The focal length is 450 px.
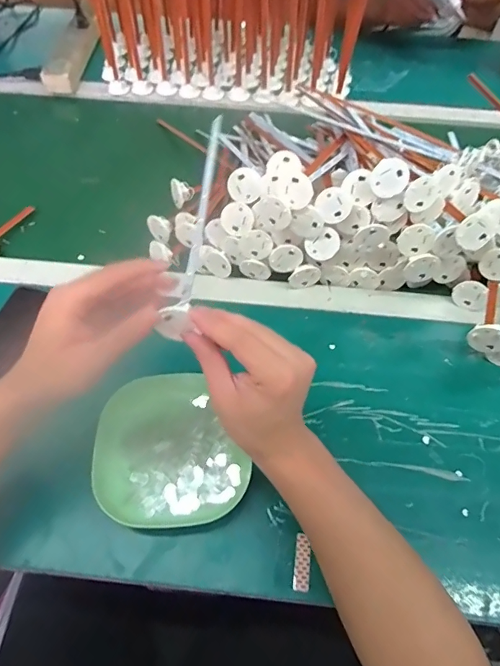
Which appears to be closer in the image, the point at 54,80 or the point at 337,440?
the point at 337,440

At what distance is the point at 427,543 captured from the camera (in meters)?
0.391

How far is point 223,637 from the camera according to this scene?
605mm

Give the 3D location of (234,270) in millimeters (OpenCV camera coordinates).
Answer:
(-19, -78, 551)

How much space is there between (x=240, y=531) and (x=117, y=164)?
55.9cm

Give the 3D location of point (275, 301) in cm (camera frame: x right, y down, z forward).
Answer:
(3.1, -3.9, 54.0)

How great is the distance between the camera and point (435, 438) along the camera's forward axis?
44.6cm

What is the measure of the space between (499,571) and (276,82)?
790 mm

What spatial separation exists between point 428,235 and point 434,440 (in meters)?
0.214

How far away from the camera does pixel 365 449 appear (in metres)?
0.441

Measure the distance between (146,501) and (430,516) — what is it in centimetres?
25.7

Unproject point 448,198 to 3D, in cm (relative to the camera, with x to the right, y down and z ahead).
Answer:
(22.4, -15.1, 50.3)

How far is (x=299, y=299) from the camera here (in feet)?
1.775

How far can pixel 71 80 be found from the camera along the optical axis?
0.771m

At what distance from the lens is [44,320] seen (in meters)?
0.318

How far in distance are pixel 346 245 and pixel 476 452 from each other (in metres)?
0.260

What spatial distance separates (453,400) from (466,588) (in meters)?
0.176

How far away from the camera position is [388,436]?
1.473 feet

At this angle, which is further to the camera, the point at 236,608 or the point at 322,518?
the point at 236,608

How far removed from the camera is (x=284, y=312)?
531 millimetres

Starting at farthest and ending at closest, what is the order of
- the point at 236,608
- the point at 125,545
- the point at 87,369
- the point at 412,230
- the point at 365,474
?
the point at 236,608 → the point at 412,230 → the point at 365,474 → the point at 125,545 → the point at 87,369

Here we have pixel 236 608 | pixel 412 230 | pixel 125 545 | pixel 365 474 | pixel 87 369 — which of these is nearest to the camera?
pixel 87 369

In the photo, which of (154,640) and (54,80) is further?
(54,80)
